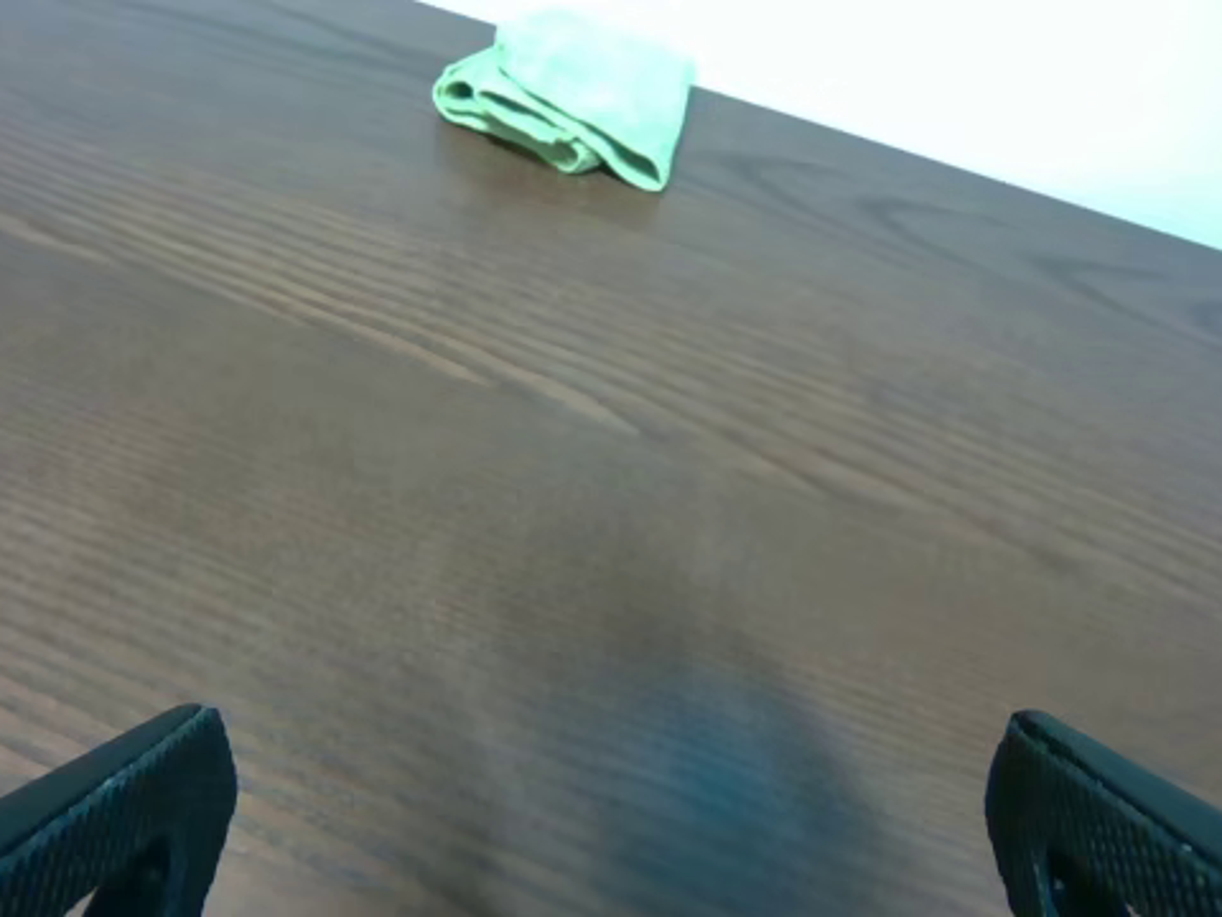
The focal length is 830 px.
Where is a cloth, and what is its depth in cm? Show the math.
Location: (574, 90)
Opposite edges: (475, 54), (679, 135)
Span in the image = sqrt((679 - 475)**2 + (135 - 54)**2) = 219 px
Actual span ~ 11.8 cm
Depth = focal length * actual span / span in the image = 830 * 11.8 / 219 = 44.7 cm
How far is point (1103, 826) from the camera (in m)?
0.074
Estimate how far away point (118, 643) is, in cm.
22.6
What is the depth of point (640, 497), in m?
0.300
